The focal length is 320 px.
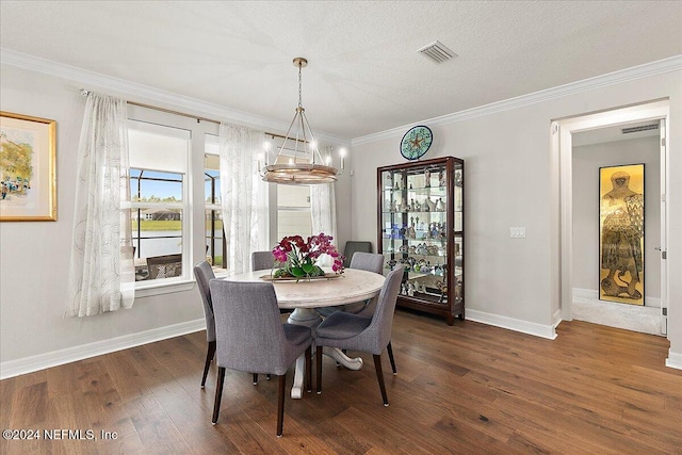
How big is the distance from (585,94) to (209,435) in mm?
4343

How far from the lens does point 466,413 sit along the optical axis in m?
2.13

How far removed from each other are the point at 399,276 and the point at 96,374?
2.66 m

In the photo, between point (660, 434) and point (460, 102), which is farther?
point (460, 102)

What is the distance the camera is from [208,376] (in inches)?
104

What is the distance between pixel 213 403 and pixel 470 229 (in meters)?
3.40

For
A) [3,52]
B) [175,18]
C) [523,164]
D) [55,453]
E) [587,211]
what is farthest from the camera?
[587,211]

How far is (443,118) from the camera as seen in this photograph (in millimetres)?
4242

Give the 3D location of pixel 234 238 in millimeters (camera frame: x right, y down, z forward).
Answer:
(-1283, 129, 3852)

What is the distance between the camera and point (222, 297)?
1904 millimetres

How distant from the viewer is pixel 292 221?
477 centimetres

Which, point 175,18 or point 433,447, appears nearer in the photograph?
point 433,447

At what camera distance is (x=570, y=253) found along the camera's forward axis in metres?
4.09

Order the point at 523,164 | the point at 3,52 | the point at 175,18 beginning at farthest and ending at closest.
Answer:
the point at 523,164 → the point at 3,52 → the point at 175,18

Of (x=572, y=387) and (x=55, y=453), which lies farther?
(x=572, y=387)

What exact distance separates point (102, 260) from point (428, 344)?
130 inches

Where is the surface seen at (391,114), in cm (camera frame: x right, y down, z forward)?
(66, -147, 415)

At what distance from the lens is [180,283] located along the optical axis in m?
3.62

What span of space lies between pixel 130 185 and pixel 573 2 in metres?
3.94

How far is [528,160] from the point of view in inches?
142

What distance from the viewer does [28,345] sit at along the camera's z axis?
2729mm

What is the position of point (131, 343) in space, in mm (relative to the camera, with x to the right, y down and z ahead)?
(-2141, 1188, 3254)

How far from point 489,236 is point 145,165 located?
407 cm
